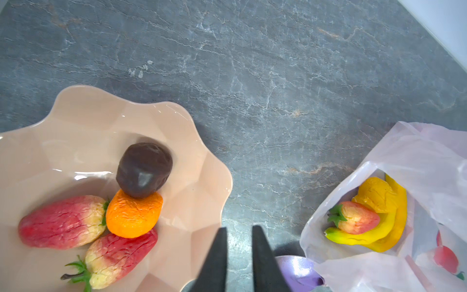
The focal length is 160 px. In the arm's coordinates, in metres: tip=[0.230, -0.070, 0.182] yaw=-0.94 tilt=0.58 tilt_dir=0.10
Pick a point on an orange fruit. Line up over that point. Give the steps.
Orange fruit: pixel (134, 214)
Going straight down, the gripper lands at: (200, 184)
Offset right in the picture: about -0.077 m
Offset up in the picture: about -0.018 m
Picture right, in the arm's axes = (cos(yaw), sin(yaw)) = (cos(-0.94), sin(-0.94)) = (0.590, -0.808)
Picture up, in the arm's axes = (-sin(yaw), cos(yaw)) = (0.808, 0.590)
Move = offset right * picture right + offset up * picture up = -0.077 * (0.590, -0.808) + (-0.018) * (0.808, 0.590) = (-0.060, 0.052) m
Target = tip + move = (0.230, -0.070) + (-0.060, 0.052) = (0.170, -0.018) m
Length of the move = sqrt((-0.060)^2 + 0.052^2) = 0.079 m
Lined up already (within 0.02 m)? 0.079 >= 0.02, so no
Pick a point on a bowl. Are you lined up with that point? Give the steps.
Bowl: pixel (76, 141)
Going straight down, the gripper lands at: (200, 184)
Offset right in the picture: about -0.141 m
Offset up in the picture: about 0.057 m
Picture right, in the arm's axes = (cos(yaw), sin(yaw)) = (cos(-0.94), sin(-0.94)) = (0.590, -0.808)
Picture up, in the arm's axes = (-sin(yaw), cos(yaw)) = (0.808, 0.590)
Move = offset right * picture right + offset up * picture up = -0.141 * (0.590, -0.808) + 0.057 * (0.808, 0.590) = (-0.037, 0.148) m
Target = tip + move = (0.230, -0.070) + (-0.037, 0.148) = (0.193, 0.078) m
Length of the move = sqrt((-0.037)^2 + 0.148^2) = 0.153 m
Lined up (within 0.02 m)? 0.153 >= 0.02, so no
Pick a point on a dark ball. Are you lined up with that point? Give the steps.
Dark ball: pixel (144, 173)
Going straight down, the gripper lands at: (200, 184)
Offset right in the picture: about -0.066 m
Offset up in the picture: about 0.025 m
Picture right, in the arm's axes = (cos(yaw), sin(yaw)) = (cos(-0.94), sin(-0.94)) = (0.590, -0.808)
Picture up, in the arm's axes = (-sin(yaw), cos(yaw)) = (0.808, 0.590)
Move = offset right * picture right + offset up * picture up = -0.066 * (0.590, -0.808) + 0.025 * (0.808, 0.590) = (-0.019, 0.068) m
Target = tip + move = (0.230, -0.070) + (-0.019, 0.068) = (0.211, -0.002) m
Length of the move = sqrt((-0.019)^2 + 0.068^2) = 0.071 m
Lined up (within 0.02 m)? 0.071 >= 0.02, so no
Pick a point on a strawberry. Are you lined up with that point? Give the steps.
Strawberry: pixel (356, 219)
Going straight down, the gripper lands at: (200, 184)
Offset right in the picture: about 0.266 m
Offset up in the picture: about -0.069 m
Picture right, in the arm's axes = (cos(yaw), sin(yaw)) = (cos(-0.94), sin(-0.94)) = (0.590, -0.808)
Picture up, in the arm's axes = (-sin(yaw), cos(yaw)) = (0.808, 0.590)
Move = offset right * picture right + offset up * picture up = 0.266 * (0.590, -0.808) + (-0.069) * (0.808, 0.590) = (0.101, -0.256) m
Target = tip + move = (0.230, -0.070) + (0.101, -0.256) = (0.331, -0.326) m
Length of the move = sqrt(0.101^2 + (-0.256)^2) = 0.275 m
Lined up (within 0.02 m)? 0.275 >= 0.02, so no
